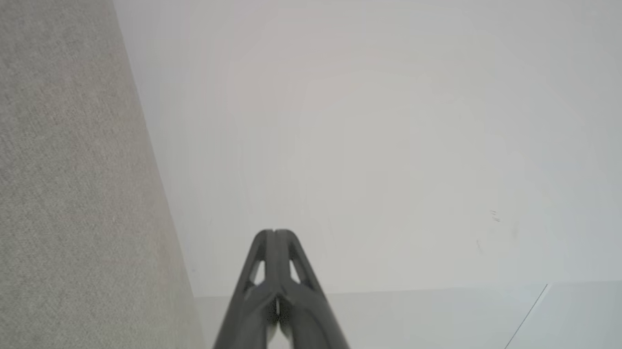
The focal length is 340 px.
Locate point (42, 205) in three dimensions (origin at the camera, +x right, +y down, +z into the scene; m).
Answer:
(-0.164, 0.019, 0.186)

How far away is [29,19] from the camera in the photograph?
0.605ft

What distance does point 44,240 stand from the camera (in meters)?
0.18

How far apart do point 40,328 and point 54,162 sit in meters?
0.10

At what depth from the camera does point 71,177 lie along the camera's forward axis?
0.21m

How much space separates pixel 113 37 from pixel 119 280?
8.95 inches

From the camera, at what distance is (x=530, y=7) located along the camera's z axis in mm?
472

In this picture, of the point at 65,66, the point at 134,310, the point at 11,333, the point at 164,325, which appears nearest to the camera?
the point at 11,333

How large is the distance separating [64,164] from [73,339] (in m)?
0.12

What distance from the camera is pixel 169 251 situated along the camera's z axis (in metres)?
0.42

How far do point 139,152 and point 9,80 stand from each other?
6.90 inches

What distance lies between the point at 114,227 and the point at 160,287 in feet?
0.44

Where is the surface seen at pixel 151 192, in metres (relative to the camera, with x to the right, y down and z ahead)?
(-0.182, 0.020, 0.365)

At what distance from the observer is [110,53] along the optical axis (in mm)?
289

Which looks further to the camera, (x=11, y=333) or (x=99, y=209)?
(x=99, y=209)

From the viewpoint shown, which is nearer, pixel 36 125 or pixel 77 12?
pixel 36 125

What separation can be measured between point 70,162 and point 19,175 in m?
0.05

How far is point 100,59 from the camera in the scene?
26.9 centimetres

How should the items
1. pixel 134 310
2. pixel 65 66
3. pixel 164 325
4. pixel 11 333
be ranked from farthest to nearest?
pixel 164 325 > pixel 134 310 > pixel 65 66 > pixel 11 333

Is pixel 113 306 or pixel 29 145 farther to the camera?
pixel 113 306

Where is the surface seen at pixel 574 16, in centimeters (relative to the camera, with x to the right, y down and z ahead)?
(35.6, -21.4, 48.1)

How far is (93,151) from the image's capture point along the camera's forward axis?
24.6 centimetres

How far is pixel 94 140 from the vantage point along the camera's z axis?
9.83 inches
